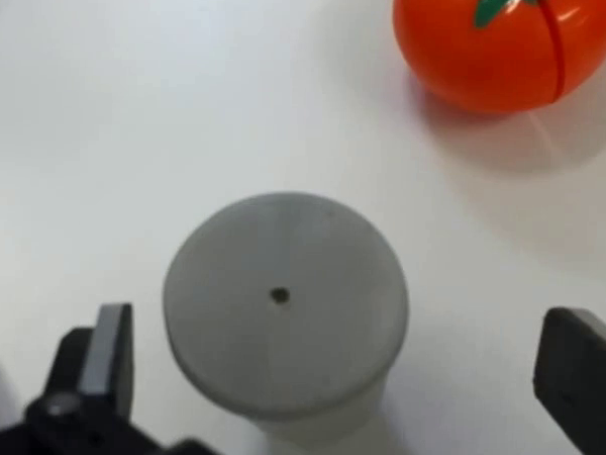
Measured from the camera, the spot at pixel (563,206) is 21.3 cm away.
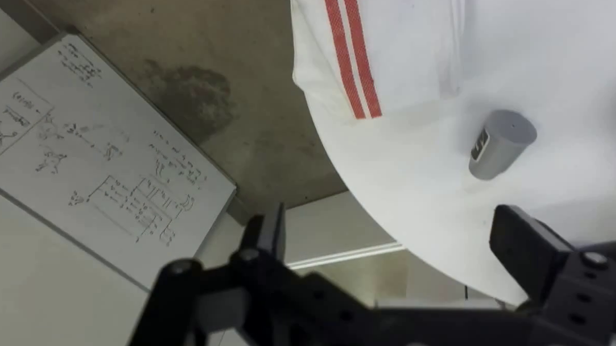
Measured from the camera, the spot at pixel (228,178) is 177.6 cm away.
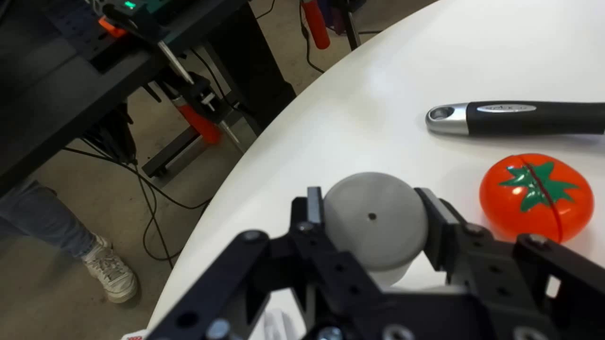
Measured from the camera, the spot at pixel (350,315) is 8.0 cm away.
